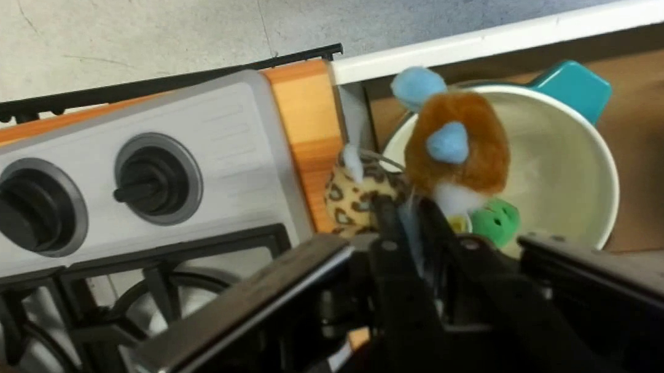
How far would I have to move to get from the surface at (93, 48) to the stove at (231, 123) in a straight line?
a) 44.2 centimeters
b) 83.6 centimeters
b) 83.6 centimeters
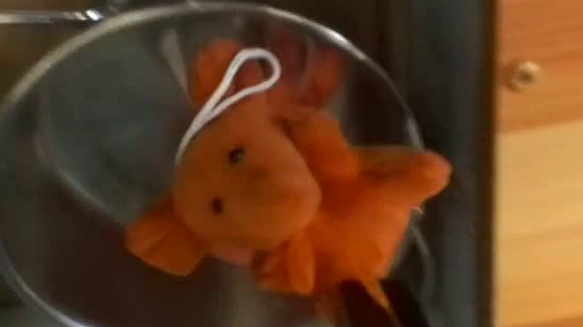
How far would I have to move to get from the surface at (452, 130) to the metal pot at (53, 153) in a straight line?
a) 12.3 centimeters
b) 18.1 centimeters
a) 12.3 centimeters
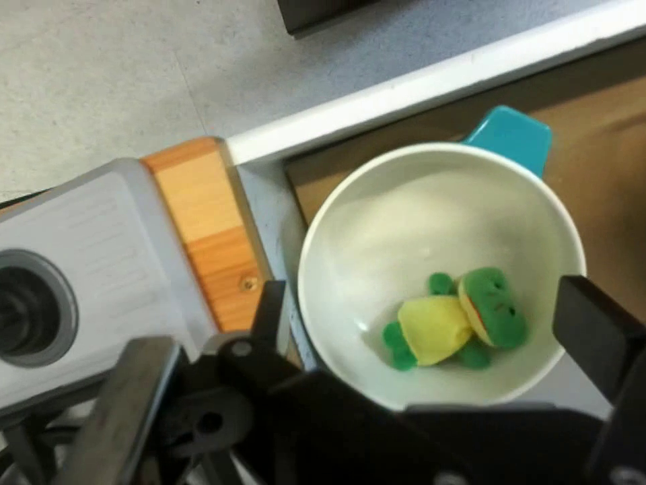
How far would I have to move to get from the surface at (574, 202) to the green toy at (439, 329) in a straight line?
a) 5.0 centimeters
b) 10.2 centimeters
b) 10.2 centimeters
